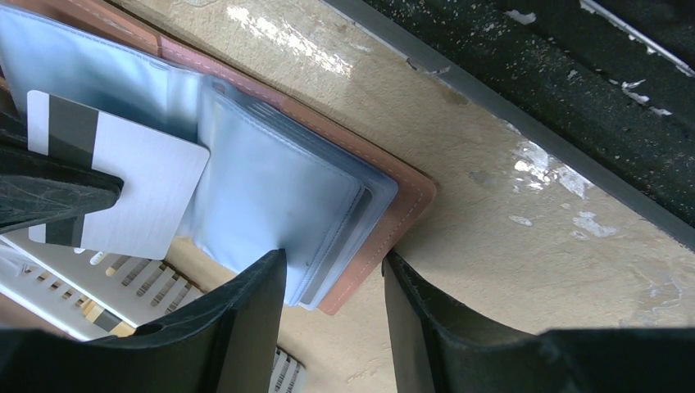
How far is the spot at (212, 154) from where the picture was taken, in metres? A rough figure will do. I'd say 0.13 metres.
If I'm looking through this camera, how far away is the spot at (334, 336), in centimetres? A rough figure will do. It's about 21 centimetres away.
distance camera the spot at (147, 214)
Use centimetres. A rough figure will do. Around 15 centimetres.
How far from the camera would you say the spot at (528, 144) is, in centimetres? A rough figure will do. About 10 centimetres.
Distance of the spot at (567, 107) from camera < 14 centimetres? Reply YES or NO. YES.
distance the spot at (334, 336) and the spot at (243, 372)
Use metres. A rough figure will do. Close to 0.14 metres.
